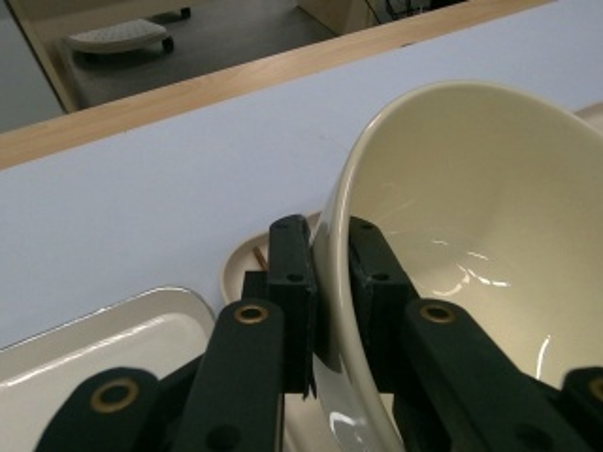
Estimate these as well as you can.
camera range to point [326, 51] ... 48.4 cm
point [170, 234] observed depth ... 27.9 cm
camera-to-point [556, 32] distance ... 46.2 cm
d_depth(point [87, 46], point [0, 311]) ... 127.8 cm
